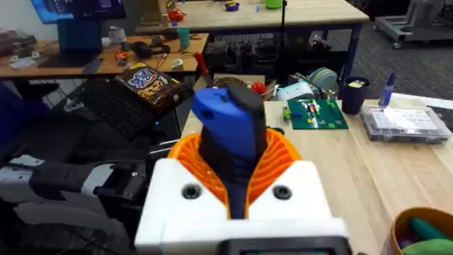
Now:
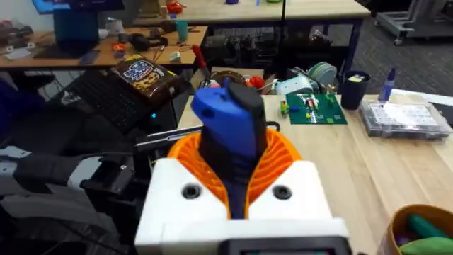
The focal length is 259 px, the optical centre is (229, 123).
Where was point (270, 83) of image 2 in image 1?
[272, 89]
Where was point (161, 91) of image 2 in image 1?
[165, 99]
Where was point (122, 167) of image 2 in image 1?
[133, 174]
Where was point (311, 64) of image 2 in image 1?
[312, 69]
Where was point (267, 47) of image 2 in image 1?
[268, 53]
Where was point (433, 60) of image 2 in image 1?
[432, 63]
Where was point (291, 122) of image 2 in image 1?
[294, 128]
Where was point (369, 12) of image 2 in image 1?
[367, 17]
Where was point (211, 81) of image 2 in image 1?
[214, 88]
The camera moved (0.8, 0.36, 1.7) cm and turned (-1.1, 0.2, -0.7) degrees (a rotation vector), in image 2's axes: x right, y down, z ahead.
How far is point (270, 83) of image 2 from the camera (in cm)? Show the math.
Match in image 1: (272, 89)
Lens distortion: small
Without the rotation = (272, 89) rotated by (1.1, -0.2, 0.7) degrees = (272, 84)
Parallax in x = 272 − 270 = 2 px, too small to triangulate
Estimated depth ≈ 110.9 cm
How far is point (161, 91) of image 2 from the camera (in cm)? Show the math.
Match in image 1: (165, 99)
Lens distortion: small
Without the rotation = (165, 99) rotated by (1.1, -0.2, 0.7) degrees = (164, 93)
Parallax in x = 164 − 161 = 3 px, too small to triangulate
Estimated depth ≈ 90.1 cm
